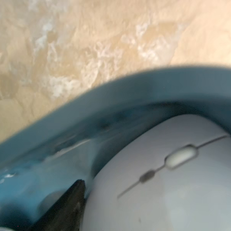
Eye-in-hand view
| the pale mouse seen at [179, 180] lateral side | Right. |
